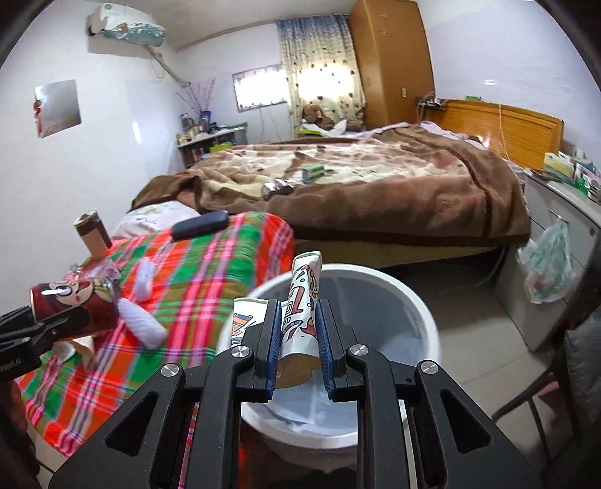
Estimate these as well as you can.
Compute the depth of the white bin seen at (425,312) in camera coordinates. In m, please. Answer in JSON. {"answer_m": 0.224}
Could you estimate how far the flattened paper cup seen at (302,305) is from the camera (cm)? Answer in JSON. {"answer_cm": 11.7}
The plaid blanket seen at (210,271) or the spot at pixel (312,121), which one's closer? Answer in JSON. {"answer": "plaid blanket seen at (210,271)"}
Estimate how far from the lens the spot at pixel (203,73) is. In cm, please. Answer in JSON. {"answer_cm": 206.7}
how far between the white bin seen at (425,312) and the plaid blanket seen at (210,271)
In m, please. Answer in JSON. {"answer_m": 0.317}
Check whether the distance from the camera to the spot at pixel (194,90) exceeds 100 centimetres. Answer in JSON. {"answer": true}
